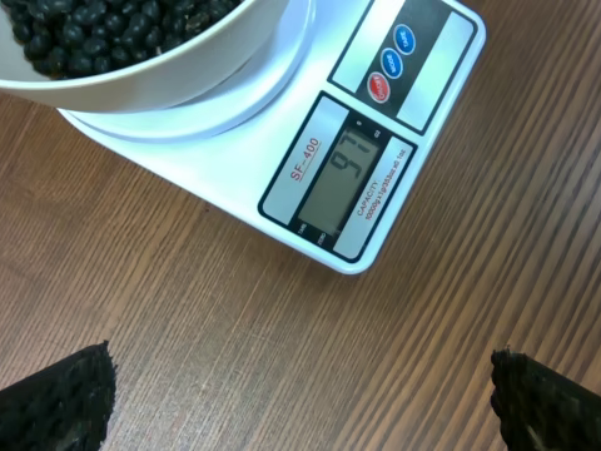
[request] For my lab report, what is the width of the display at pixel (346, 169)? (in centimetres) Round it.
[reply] Best guess: 2 cm.
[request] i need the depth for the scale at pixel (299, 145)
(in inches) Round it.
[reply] I'd say 8 in.
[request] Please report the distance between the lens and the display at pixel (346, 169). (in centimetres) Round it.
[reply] It's about 20 cm away.
